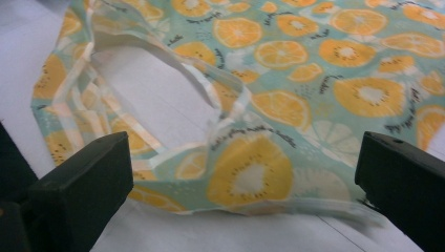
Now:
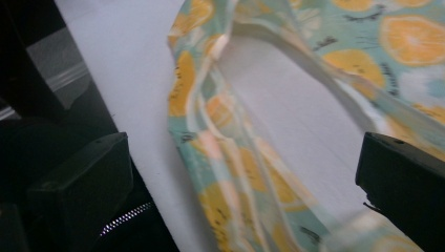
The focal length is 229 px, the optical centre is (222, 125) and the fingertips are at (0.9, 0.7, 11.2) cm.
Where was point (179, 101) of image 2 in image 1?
[47, 90]
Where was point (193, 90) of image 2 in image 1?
[65, 84]
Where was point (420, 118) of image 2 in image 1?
[231, 78]
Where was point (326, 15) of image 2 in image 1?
[174, 21]
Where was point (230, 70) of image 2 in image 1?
[108, 71]
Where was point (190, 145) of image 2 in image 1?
[43, 110]
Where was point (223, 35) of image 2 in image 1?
[90, 42]
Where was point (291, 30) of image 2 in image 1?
[152, 35]
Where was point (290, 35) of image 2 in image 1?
[152, 39]
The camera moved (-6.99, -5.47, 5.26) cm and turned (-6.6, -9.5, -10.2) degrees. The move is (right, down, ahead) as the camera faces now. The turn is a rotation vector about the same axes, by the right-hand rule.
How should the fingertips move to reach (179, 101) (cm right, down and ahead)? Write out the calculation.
Match in image 1: (47, 90)
Lens distortion: small
Corrected for the turn = (47, 90) rotated by (6.6, 9.5, 10.2) degrees = (107, 42)
Disparity in x = 107 - 179 = -72 px
Pixels from centre = 107 - 222 = -115 px
Depth = (focal length * move right - pixels from centre * move ahead) / disparity = (229 * (-6.99) - (-115) * 5.26) / (-72) = (-1600.71 - (-604.9)) / (-72) = -995.81 / (-72) = 13.8 cm
Right of the camera = (x - centre x) * depth / focal length = (179 - 222) * 13.8 / 229 = -2.6 cm
Down from the camera = (y - centre y) * depth / focal length = (101 - 125) * 13.8 / 229 = -1.4 cm
From the fingertips = (right, down, depth) - fingertips = (-2.6, -1.4, 13.8) - (0.9, 0.7, 11.2) = (-3.5, -2.1, 2.6) cm
Is that point where the fingertips would close? no
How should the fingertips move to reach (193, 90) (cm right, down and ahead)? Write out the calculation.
Match in image 1: (65, 84)
Lens distortion: small
Corrected for the turn = (65, 84) rotated by (6.6, 9.5, 10.2) degrees = (122, 38)
Disparity in x = 122 - 193 = -71 px
Pixels from centre = 122 - 222 = -100 px
Depth = (focal length * move right - pixels from centre * move ahead) / disparity = (229 * (-6.99) - (-100) * 5.26) / (-71) = (-1600.71 - (-526)) / (-71) = -1074.71 / (-71) = 15.1 cm
Right of the camera = (x - centre x) * depth / focal length = (193 - 222) * 15.1 / 229 = -1.9 cm
Down from the camera = (y - centre y) * depth / focal length = (90 - 125) * 15.1 / 229 = -2.3 cm
From the fingertips = (right, down, depth) - fingertips = (-1.9, -2.3, 15.1) - (0.9, 0.7, 11.2) = (-2.8, -3.0, 3.9) cm
Is that point where the fingertips would close? no
